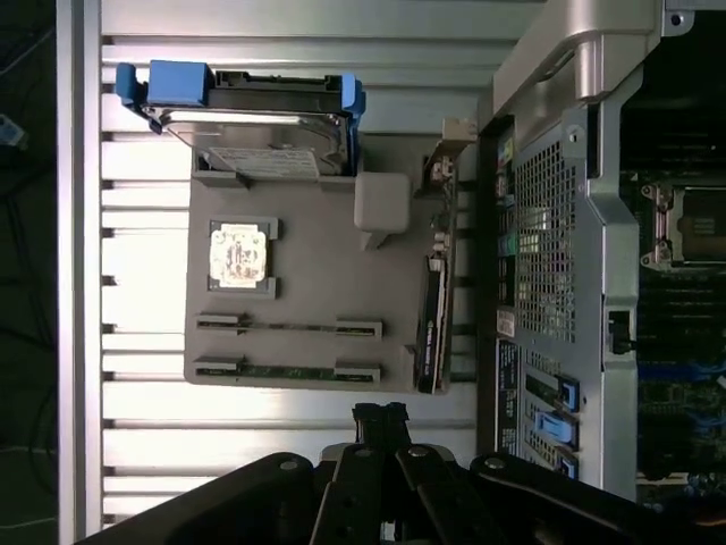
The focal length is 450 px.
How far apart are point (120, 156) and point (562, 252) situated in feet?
1.132

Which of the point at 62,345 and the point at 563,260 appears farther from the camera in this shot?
the point at 62,345

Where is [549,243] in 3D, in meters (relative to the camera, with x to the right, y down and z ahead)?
(0.109, -0.020, 0.260)

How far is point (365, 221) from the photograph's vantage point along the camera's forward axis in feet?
0.742

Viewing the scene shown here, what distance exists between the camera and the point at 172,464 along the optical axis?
37.0 cm

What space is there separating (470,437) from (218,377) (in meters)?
0.208

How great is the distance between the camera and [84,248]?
1.220 ft

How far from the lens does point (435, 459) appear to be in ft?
0.338

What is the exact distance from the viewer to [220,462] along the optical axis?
36.9 centimetres

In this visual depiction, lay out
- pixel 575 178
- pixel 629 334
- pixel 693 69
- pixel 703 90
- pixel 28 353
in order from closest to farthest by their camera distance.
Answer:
pixel 629 334 < pixel 575 178 < pixel 693 69 < pixel 703 90 < pixel 28 353

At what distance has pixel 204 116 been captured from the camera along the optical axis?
0.711 ft

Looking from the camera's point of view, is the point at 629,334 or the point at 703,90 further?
the point at 703,90

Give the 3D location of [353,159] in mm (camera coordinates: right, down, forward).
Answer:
(-6, -81, 304)

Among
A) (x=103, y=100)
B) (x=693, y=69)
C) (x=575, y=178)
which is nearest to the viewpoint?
(x=575, y=178)

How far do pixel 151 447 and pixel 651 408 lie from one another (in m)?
0.410

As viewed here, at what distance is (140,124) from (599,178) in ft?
1.133

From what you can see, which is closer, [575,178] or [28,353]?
[575,178]

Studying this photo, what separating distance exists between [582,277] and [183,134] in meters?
0.222

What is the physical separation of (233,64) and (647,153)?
0.343m

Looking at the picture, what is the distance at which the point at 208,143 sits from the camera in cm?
25.6

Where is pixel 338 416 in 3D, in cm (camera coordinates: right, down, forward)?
(-1.9, 11.4, 36.7)

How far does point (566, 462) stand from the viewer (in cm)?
23.2

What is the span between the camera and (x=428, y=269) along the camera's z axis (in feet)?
0.954
